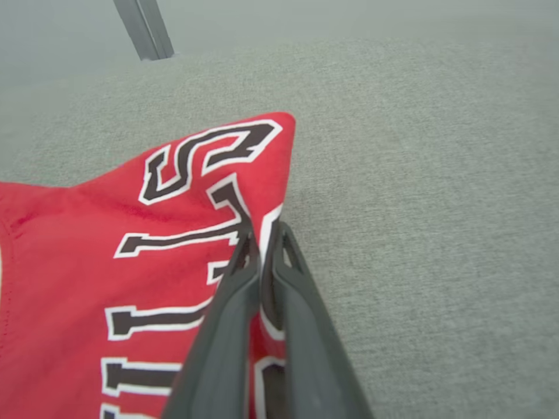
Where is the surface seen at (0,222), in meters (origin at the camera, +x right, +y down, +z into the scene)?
(-0.169, 0.008, 0.156)

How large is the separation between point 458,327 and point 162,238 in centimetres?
14.8

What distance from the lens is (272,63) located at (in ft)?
0.890

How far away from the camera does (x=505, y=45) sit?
0.273 meters

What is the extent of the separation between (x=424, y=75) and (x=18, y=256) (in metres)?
0.313

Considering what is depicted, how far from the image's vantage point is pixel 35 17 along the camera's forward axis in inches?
18.79

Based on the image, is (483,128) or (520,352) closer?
(520,352)

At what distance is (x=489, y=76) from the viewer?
240mm

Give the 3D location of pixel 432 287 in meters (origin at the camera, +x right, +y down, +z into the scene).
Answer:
(0.073, 0.038, 0.144)

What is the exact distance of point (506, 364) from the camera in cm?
12.7

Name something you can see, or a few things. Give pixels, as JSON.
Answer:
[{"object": "garment", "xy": [115, 262]}]

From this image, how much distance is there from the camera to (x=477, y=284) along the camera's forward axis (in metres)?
0.144

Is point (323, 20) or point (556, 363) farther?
point (323, 20)

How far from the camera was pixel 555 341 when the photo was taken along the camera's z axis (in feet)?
0.428

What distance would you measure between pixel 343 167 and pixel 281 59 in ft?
0.505

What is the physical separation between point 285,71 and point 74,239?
214mm

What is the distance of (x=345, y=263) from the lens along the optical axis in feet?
0.495

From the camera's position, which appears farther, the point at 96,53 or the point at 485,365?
the point at 96,53
